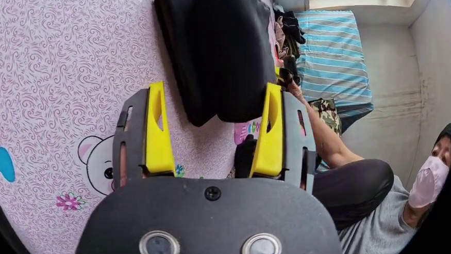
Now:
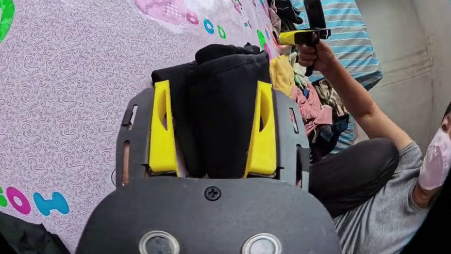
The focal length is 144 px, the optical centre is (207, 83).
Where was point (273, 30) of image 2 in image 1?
[276, 43]
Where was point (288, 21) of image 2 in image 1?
[291, 39]
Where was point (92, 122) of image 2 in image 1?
[73, 61]
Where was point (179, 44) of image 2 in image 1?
hidden
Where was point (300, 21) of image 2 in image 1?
[303, 42]
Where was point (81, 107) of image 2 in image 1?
[67, 38]
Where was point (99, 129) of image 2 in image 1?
[80, 73]
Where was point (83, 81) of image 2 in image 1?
[82, 10]
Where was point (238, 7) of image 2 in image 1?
hidden
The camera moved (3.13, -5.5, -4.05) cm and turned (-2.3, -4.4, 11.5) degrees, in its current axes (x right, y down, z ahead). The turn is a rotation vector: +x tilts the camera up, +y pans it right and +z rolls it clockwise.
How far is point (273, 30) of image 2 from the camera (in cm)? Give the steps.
In image 1: (276, 43)
Lens distortion: too large to triangulate
Estimated depth ≈ 123.3 cm
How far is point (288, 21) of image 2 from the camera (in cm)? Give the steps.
In image 1: (291, 39)
Lens distortion: too large to triangulate
Estimated depth ≈ 127.3 cm
